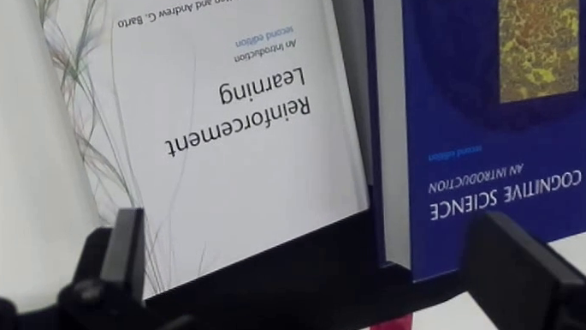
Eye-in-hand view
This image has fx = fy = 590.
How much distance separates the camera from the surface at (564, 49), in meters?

Around 0.432 meters.

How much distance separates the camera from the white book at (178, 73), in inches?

Around 13.3 inches.

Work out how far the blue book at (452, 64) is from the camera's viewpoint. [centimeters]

Around 38.3 centimeters.

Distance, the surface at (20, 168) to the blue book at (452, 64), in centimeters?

Around 27.3 centimeters.

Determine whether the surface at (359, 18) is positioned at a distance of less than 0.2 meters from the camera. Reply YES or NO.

NO.

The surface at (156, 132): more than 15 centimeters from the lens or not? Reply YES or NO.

YES.

